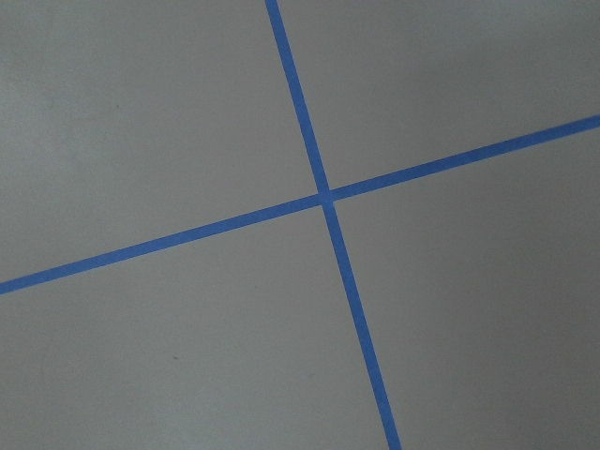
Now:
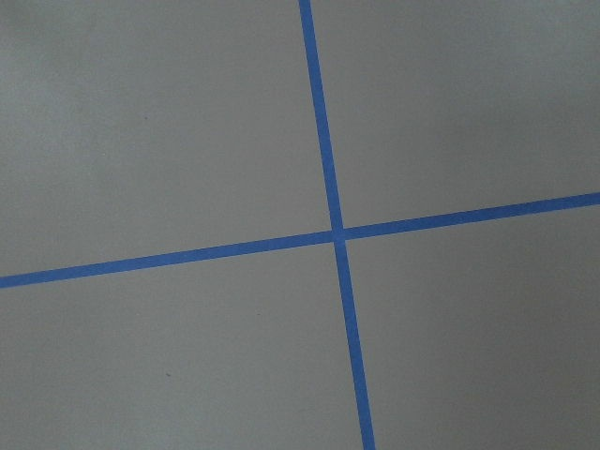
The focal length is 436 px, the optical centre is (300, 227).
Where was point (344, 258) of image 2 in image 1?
[334, 219]
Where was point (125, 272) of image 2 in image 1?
[118, 262]
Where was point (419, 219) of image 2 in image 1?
[404, 171]
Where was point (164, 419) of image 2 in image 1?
[177, 402]
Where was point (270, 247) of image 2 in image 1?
[259, 219]
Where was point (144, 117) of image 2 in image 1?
[116, 105]
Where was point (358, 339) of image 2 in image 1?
[358, 298]
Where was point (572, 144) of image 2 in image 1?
[549, 74]
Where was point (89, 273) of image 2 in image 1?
[83, 268]
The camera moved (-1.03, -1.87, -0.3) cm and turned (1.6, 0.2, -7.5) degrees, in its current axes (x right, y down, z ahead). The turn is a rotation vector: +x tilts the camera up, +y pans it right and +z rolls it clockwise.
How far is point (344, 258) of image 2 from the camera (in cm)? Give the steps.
In image 1: (334, 219)
Lens distortion: small
Corrected for the turn = (334, 219) rotated by (-1.6, -0.2, 7.5) degrees = (332, 236)
Disparity in y = 236 - 258 = -22 px
Pixels from centre = 236 - 227 = 9 px
Depth = (focal length * move down - pixels from centre * move ahead) / disparity = (436 * (-1.87) - 9 * (-0.3)) / (-22) = (-815.32 - (-2.7)) / (-22) = -812.62 / (-22) = 36.9 cm
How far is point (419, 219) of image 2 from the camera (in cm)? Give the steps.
In image 1: (404, 171)
Lens distortion: small
Corrected for the turn = (404, 171) rotated by (-1.6, -0.2, 7.5) degrees = (408, 197)
Disparity in y = 197 - 219 = -22 px
Pixels from centre = 197 - 227 = -30 px
Depth = (focal length * move down - pixels from centre * move ahead) / disparity = (436 * (-1.87) - (-30) * (-0.3)) / (-22) = (-815.32 - 9) / (-22) = -824.32 / (-22) = 37.5 cm
